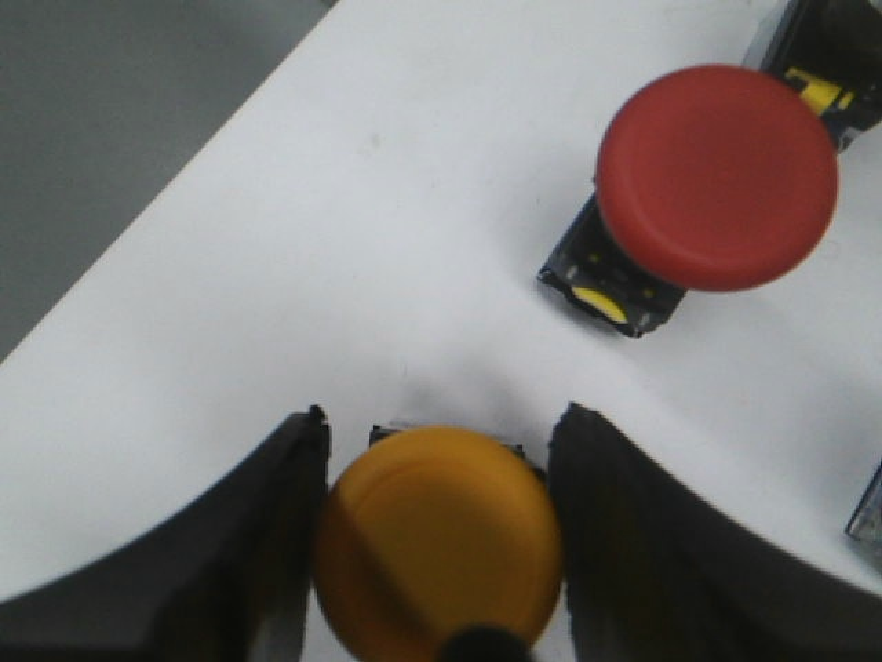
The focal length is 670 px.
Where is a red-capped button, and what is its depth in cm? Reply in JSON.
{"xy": [718, 178], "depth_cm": 10.9}
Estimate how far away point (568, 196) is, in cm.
18.6
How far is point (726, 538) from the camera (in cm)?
7.9
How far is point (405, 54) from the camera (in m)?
0.192
